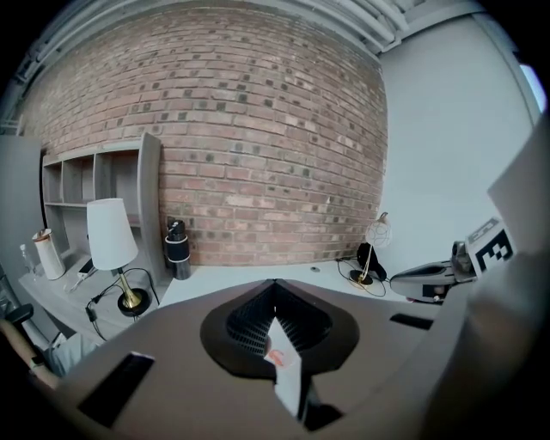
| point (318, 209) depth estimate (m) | 0.69 |
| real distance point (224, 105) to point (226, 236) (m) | 0.59 |
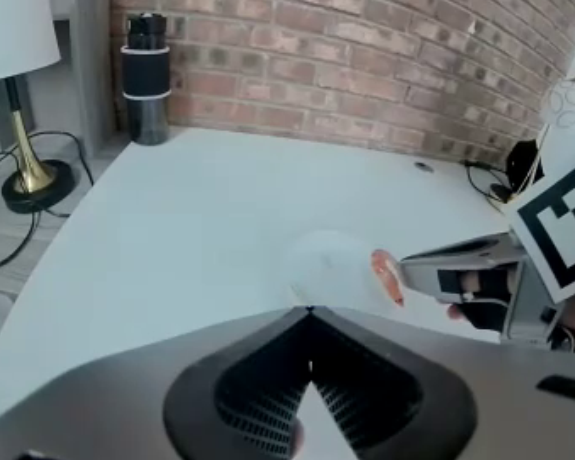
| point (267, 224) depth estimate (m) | 0.37 |
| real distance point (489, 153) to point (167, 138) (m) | 0.97 |
